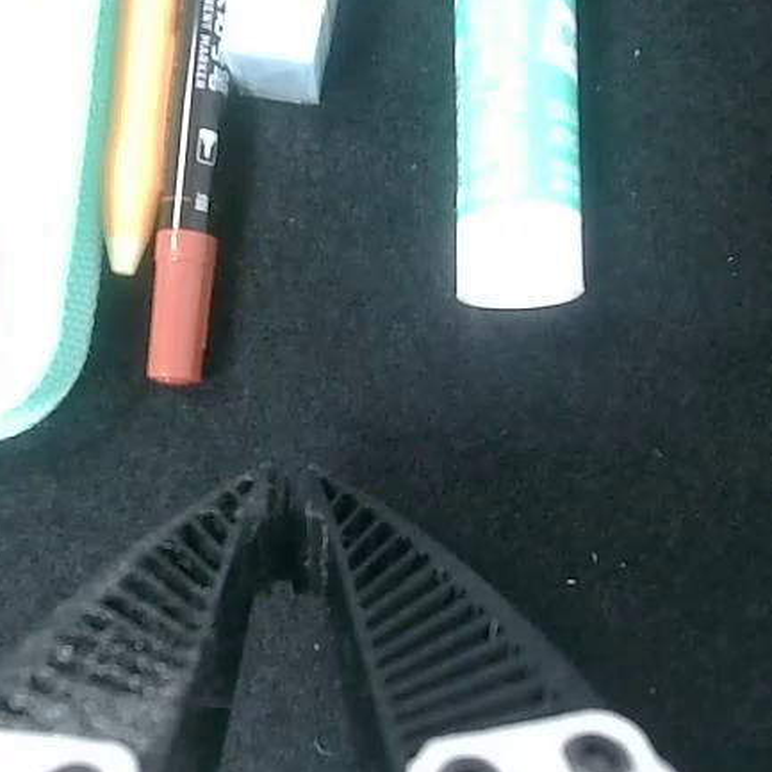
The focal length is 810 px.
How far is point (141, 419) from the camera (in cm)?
15.5
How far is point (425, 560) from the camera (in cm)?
11.0
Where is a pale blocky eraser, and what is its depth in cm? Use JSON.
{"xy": [279, 29], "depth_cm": 14.3}
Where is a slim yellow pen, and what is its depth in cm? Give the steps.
Location: (138, 127)
Edges: (110, 116), (171, 123)
Span in pixels = √((171 − 110)² + (123 − 116)²) = 61 px
Actual span ≈ 1.1 cm
Depth = focal length × actual span ÷ span in pixels = 810 × 1.1 ÷ 61 = 14.6 cm
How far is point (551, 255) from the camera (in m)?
0.133
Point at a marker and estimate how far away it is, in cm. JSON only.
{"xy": [182, 287], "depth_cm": 14.6}
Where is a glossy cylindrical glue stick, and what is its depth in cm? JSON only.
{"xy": [517, 147], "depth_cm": 13.3}
